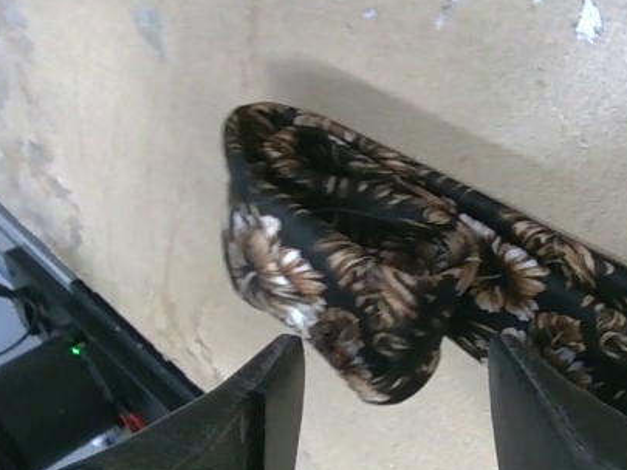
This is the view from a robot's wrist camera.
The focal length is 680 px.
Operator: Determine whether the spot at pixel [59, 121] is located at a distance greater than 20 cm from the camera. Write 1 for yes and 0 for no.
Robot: 1
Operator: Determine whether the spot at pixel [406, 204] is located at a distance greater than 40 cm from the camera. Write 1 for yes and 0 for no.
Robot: 0
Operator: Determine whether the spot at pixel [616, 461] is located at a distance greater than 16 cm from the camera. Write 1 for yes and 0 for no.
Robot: 0
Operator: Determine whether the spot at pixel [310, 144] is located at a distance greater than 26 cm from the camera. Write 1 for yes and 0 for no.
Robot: 0
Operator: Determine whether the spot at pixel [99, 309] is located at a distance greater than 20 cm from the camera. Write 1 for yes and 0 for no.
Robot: 1
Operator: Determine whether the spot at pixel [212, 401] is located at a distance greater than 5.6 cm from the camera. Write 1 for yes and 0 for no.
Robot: 1
